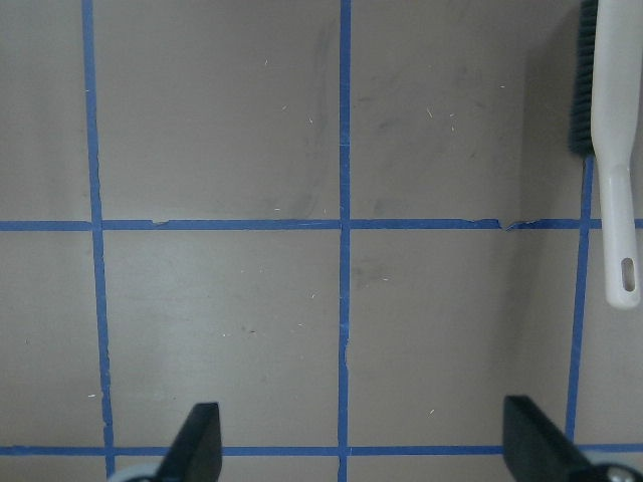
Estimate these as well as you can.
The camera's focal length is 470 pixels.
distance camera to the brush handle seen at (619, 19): 15.2 inches
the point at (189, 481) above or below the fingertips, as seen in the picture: below
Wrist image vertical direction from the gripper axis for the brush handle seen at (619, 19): up
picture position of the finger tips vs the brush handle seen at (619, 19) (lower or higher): lower
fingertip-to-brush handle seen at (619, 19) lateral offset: right 9.1 inches
